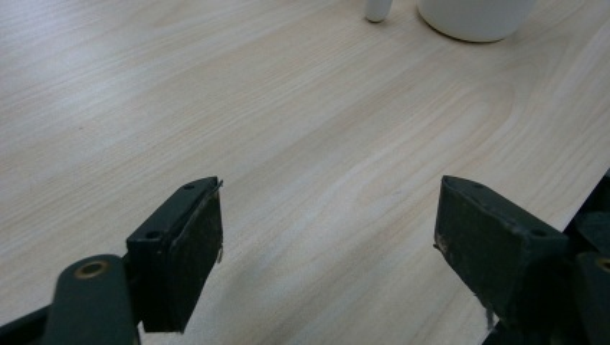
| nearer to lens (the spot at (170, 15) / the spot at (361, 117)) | The spot at (361, 117). |
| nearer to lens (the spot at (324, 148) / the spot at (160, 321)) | The spot at (160, 321). |
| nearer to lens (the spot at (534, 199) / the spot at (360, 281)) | The spot at (360, 281). |
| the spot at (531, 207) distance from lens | 5.5 inches. |
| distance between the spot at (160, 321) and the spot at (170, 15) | 8.3 inches. |
